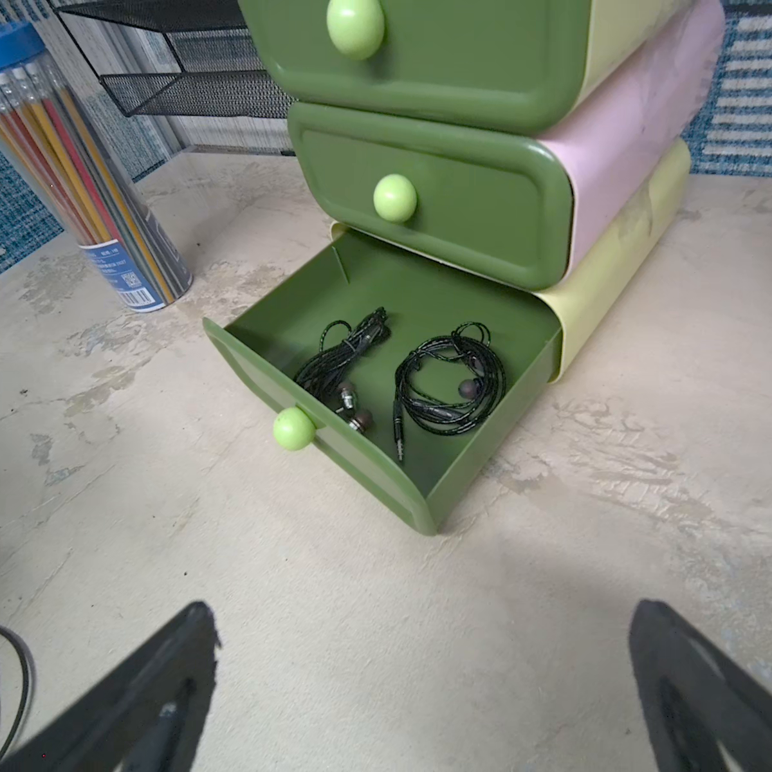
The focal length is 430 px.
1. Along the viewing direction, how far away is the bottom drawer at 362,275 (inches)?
About 15.0 in
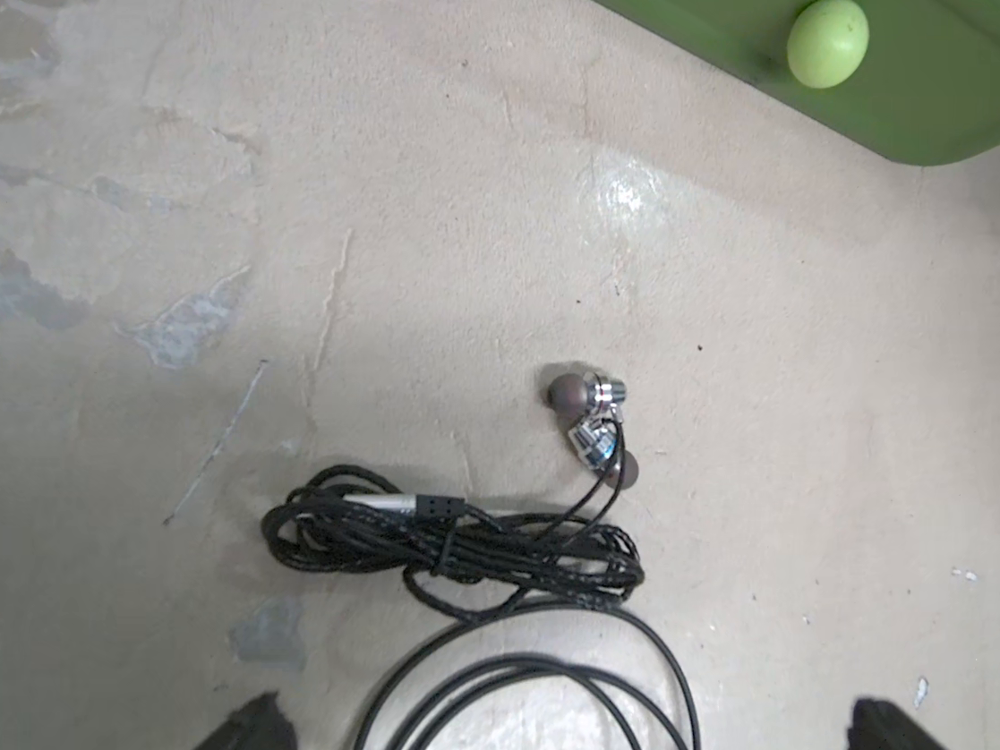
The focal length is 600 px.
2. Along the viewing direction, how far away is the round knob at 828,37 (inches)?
About 7.2 in
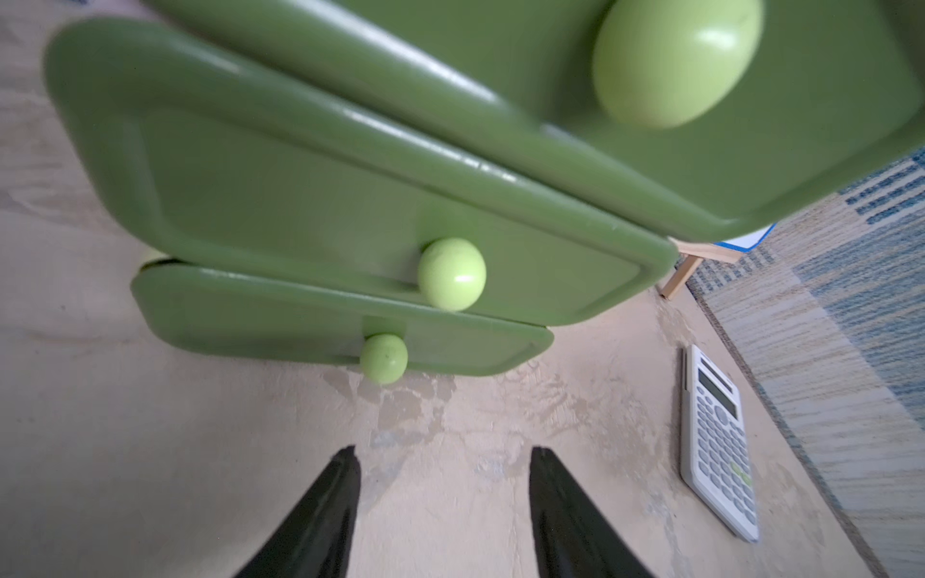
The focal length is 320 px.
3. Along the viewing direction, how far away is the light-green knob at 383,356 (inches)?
About 6.0 in
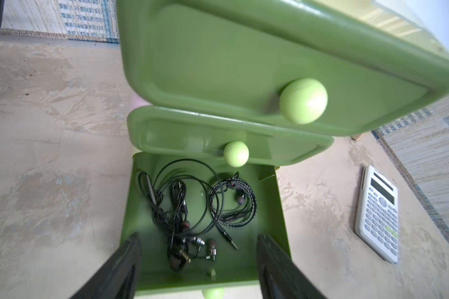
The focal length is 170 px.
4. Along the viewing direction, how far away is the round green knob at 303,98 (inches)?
About 3.5 in
